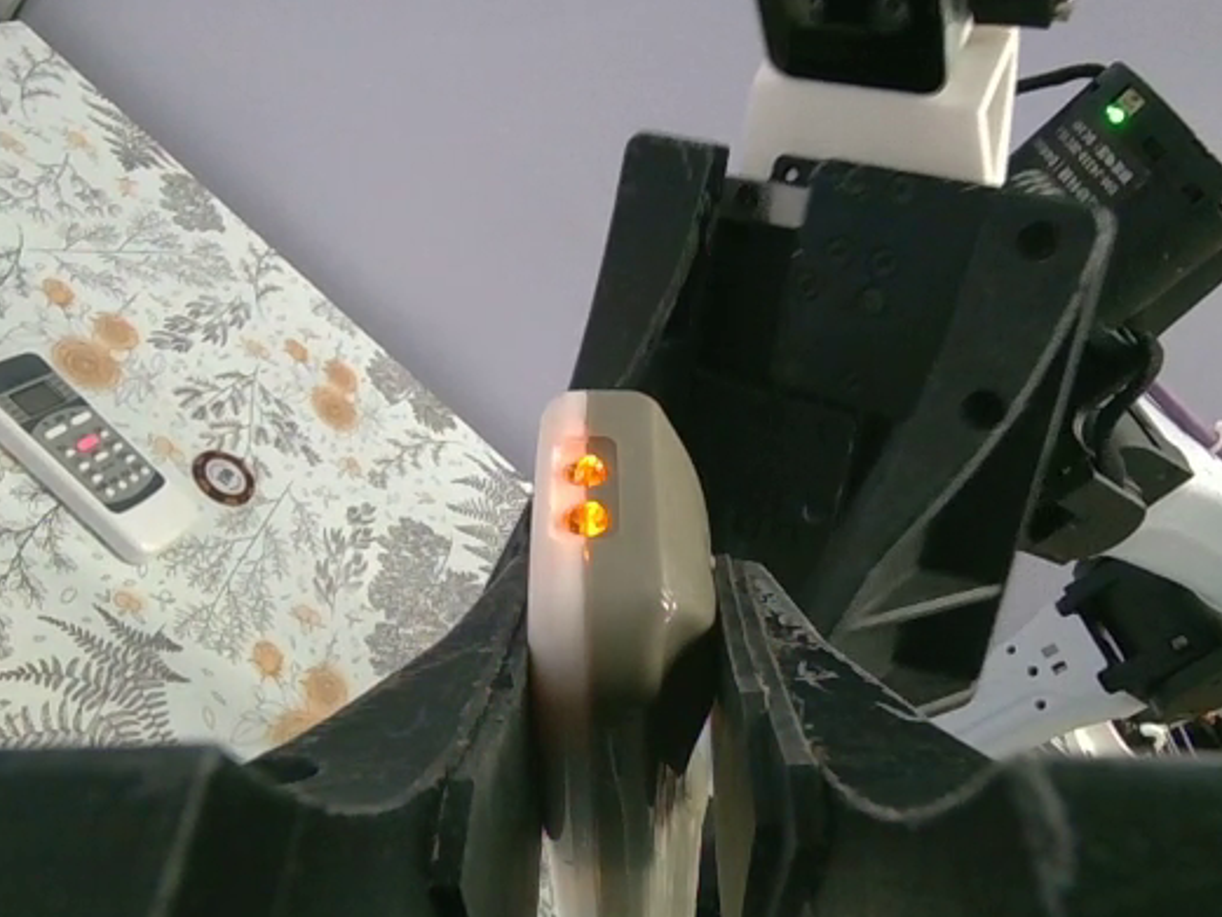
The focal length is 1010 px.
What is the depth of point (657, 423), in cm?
12.8
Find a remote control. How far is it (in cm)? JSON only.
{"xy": [22, 402], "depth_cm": 53.0}
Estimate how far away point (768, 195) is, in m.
0.221
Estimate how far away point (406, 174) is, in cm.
80.1
